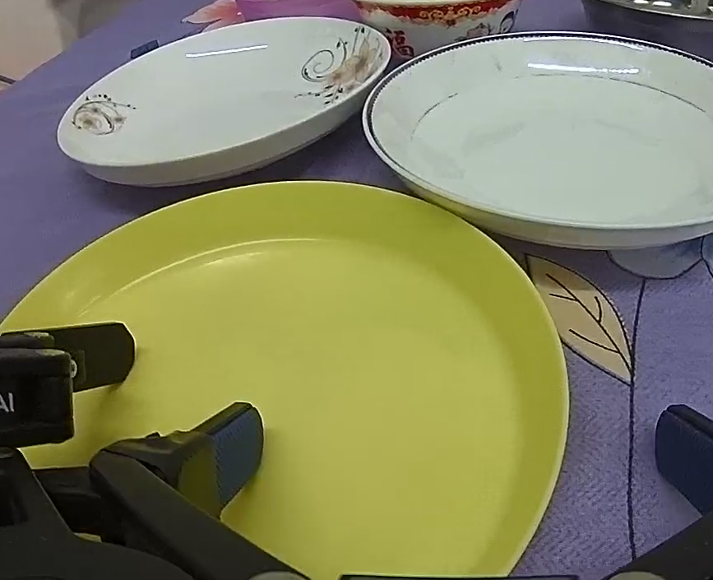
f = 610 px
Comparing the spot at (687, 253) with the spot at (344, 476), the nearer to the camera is the spot at (344, 476).
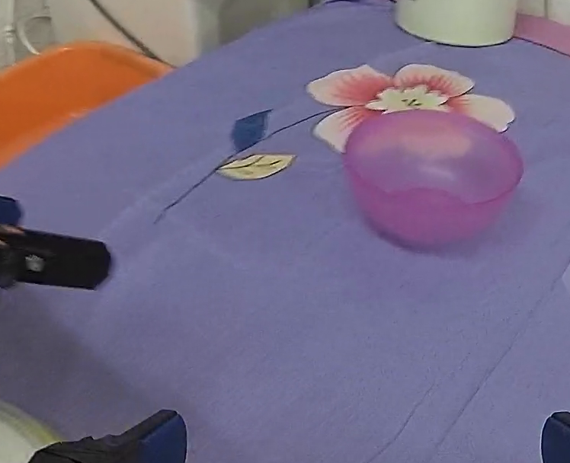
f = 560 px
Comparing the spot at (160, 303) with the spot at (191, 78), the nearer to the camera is the spot at (160, 303).
